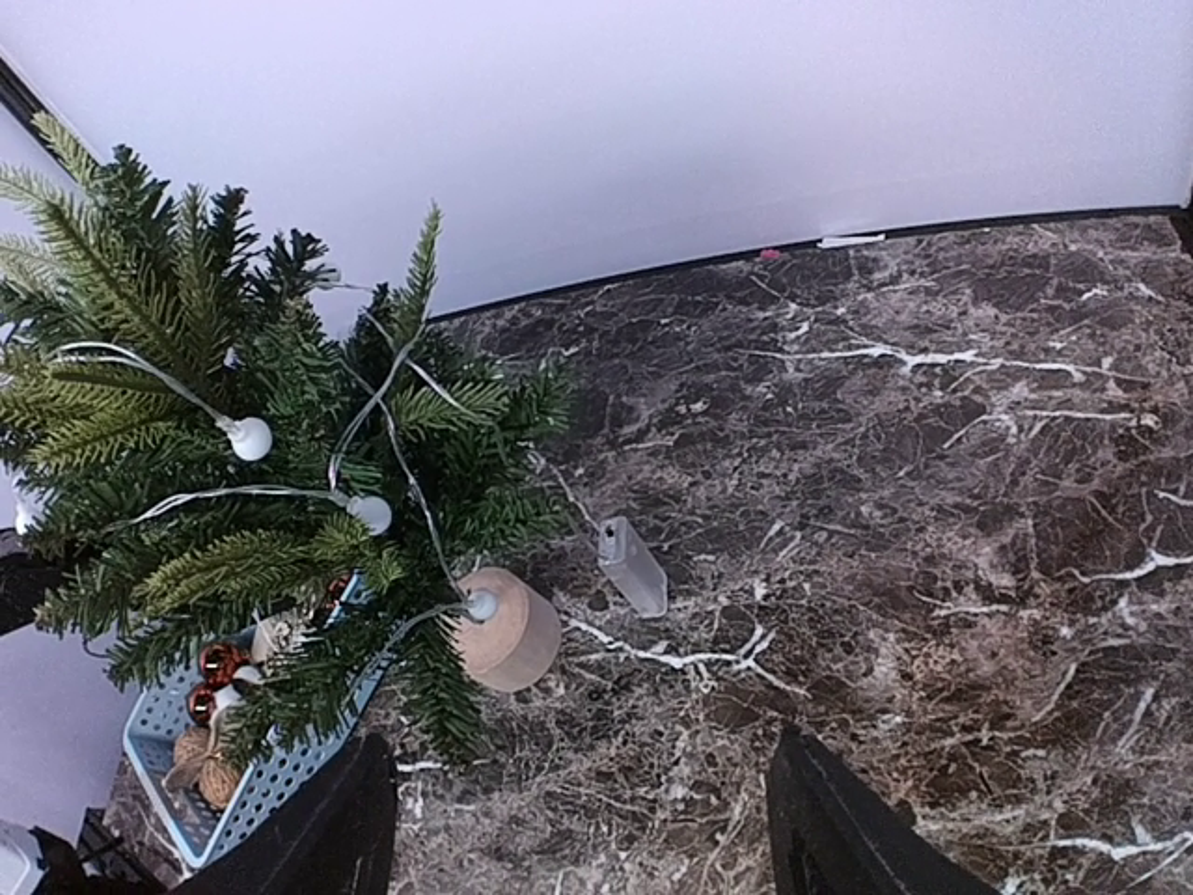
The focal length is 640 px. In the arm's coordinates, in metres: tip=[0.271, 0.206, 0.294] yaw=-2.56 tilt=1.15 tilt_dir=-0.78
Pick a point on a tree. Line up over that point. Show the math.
Tree: pixel (135, 269)
Going straight down, the gripper lands at: (796, 829)
Gap right in the image ≈ -0.132 m
Gap up in the image ≈ 0.136 m
Image right, in the arm's axes = (cos(yaw), sin(yaw)) = (cos(-2.56), sin(-2.56)) = (-0.836, -0.549)
Image up, in the arm's axes = (-sin(yaw), cos(yaw)) = (0.549, -0.836)
Move = gap right × image right + gap up × image up = -0.132 × (-0.836, -0.549) + 0.136 × (0.549, -0.836) = (0.185, -0.041) m
Goal = tip + move = (0.271, 0.206) + (0.185, -0.041) = (0.456, 0.165) m
Distance to move = √(0.185² + (-0.041)²) = 0.189 m
Lined up to begin with (within 0.02 m)? 0.189 ≥ 0.02, so no
